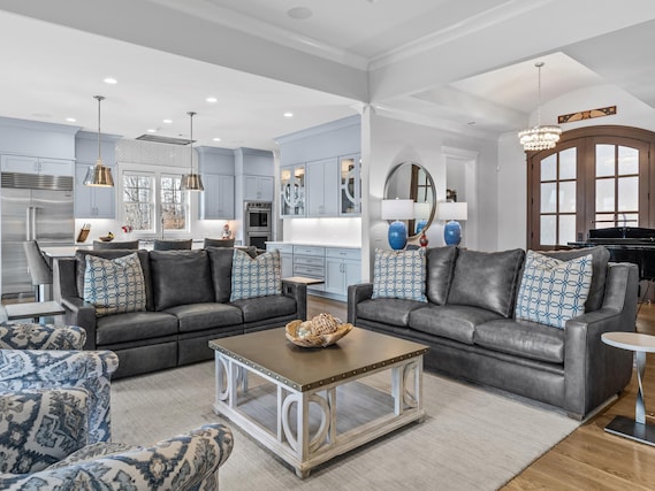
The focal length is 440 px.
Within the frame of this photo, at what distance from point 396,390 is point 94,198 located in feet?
23.9

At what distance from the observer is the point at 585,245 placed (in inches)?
211

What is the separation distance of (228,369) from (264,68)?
3.26 metres

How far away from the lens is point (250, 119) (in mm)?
6777

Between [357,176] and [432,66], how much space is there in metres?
2.10

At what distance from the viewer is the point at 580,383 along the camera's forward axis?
270cm

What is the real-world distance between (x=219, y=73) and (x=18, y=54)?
188 centimetres

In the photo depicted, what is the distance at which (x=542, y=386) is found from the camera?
2.89 metres

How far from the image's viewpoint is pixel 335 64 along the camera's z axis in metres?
5.29

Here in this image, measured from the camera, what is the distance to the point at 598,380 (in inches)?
110

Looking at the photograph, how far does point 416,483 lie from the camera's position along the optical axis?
6.77 feet

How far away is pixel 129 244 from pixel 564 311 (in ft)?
14.7

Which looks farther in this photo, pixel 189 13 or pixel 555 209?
pixel 555 209

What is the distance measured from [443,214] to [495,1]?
3239 millimetres

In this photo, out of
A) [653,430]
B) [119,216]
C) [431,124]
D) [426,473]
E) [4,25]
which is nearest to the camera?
[426,473]

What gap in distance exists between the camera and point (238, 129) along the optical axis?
24.7 ft

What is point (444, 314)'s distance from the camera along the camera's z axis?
351 cm

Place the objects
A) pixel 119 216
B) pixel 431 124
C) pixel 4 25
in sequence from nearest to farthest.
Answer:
pixel 4 25
pixel 431 124
pixel 119 216

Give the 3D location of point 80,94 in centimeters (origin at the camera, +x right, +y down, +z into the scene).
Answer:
(-314, -191, 548)

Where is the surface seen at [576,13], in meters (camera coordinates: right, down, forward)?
(2.09, -1.96, 3.71)

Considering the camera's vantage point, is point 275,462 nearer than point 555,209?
Yes

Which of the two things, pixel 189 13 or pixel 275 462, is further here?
pixel 189 13

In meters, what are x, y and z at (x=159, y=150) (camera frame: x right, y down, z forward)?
(-3.50, -1.99, 9.03)
